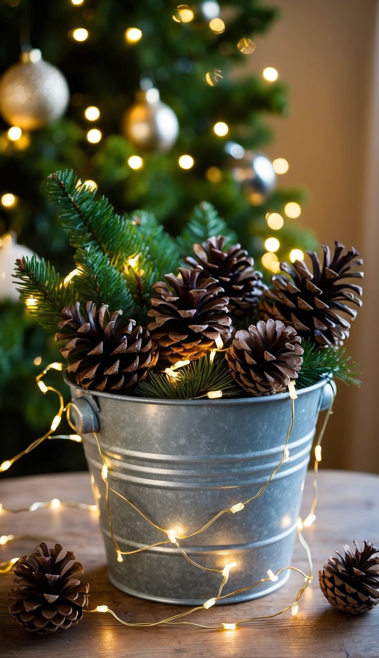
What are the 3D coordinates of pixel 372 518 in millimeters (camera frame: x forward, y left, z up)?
(719, -212, -219)

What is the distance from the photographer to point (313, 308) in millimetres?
566

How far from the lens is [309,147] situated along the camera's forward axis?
186 centimetres

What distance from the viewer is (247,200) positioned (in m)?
1.51

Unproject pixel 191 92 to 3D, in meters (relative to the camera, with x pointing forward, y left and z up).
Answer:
(1.51, -0.01, 0.58)

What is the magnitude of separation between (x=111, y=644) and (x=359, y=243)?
150cm

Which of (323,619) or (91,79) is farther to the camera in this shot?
(91,79)

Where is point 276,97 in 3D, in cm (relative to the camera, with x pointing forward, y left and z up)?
(144, -20, 54)

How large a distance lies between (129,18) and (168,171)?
33cm

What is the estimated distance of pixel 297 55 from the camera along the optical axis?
5.92 feet

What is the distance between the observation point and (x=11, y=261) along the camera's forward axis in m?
1.01

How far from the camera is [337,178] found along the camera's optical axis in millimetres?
1842

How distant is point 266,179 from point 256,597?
1.07 meters

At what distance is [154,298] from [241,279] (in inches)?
4.1

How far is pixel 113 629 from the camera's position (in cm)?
52

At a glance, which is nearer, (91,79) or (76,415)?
(76,415)

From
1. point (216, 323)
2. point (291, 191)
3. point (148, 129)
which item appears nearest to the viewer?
point (216, 323)

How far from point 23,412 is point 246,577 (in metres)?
0.83

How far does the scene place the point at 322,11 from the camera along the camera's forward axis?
1.76m

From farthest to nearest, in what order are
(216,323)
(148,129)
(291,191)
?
(291,191)
(148,129)
(216,323)

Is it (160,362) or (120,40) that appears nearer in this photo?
(160,362)

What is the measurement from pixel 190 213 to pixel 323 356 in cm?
96

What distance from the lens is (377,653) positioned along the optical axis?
48 cm
